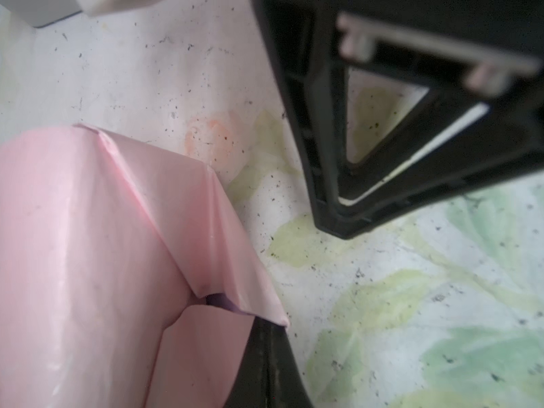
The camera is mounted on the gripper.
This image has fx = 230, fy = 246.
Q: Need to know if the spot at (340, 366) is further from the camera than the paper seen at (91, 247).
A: Yes
